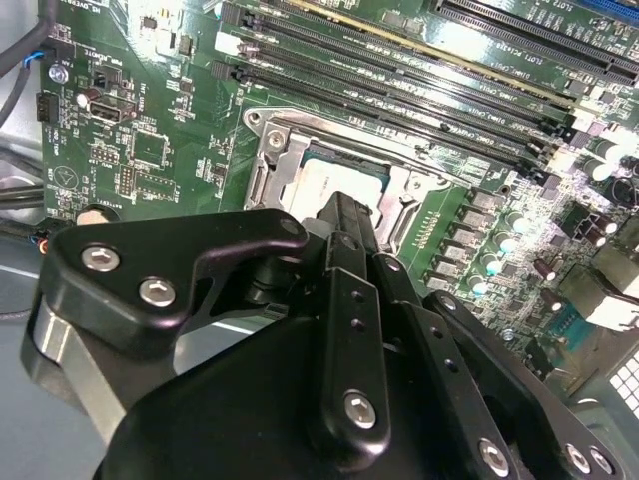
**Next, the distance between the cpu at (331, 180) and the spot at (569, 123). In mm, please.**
106

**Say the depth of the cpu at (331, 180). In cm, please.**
18.9

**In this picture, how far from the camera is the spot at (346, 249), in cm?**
11.6

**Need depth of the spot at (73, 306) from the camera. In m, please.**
0.066

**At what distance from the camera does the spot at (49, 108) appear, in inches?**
7.1

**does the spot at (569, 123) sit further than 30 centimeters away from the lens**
Nope.

